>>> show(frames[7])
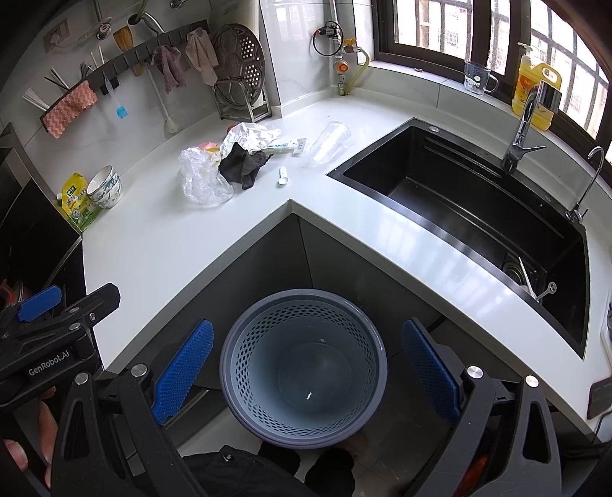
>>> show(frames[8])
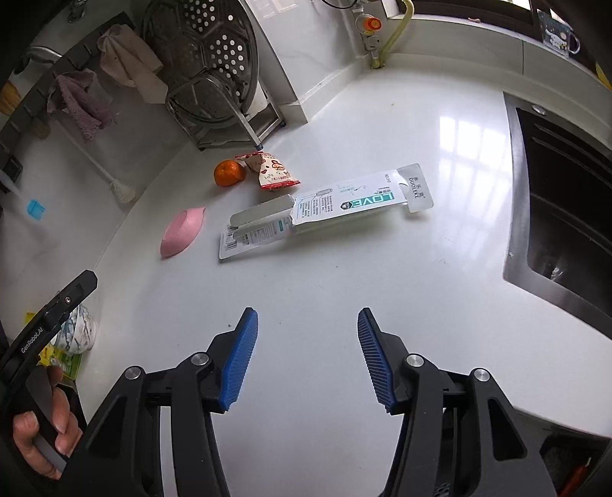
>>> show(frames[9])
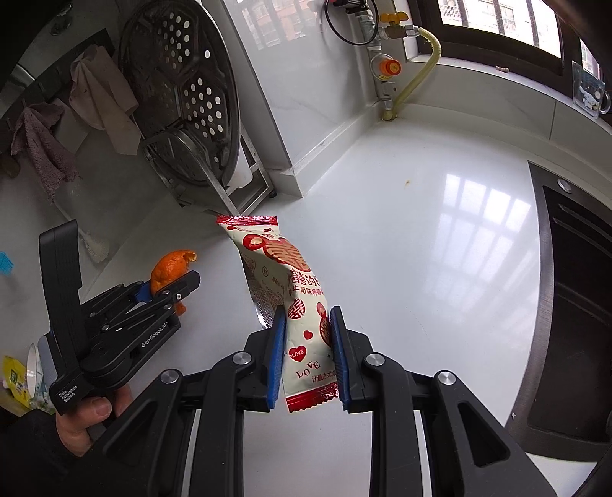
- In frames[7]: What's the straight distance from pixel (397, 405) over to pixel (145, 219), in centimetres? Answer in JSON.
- {"value_cm": 112.2}
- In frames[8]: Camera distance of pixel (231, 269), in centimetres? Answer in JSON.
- {"value_cm": 25.5}
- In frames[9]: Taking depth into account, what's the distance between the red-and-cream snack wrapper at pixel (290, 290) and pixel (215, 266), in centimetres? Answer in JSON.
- {"value_cm": 21.4}
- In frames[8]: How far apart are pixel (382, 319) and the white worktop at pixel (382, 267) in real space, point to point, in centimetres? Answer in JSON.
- {"value_cm": 4.5}
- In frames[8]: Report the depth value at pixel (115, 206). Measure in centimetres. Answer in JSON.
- {"value_cm": 36.5}
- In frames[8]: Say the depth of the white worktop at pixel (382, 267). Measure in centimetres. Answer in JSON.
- {"value_cm": 19.5}
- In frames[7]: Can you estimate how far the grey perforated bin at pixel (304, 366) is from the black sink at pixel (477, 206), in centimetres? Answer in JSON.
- {"value_cm": 69.8}
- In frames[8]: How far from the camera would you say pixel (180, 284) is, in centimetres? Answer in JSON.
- {"value_cm": 27.7}
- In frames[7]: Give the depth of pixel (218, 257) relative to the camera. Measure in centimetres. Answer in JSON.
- {"value_cm": 37.7}
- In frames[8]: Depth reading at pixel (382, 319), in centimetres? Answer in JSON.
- {"value_cm": 17.6}
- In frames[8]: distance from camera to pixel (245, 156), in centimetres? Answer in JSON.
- {"value_cm": 31.1}
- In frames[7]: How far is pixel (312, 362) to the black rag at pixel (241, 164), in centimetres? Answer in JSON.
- {"value_cm": 51.4}
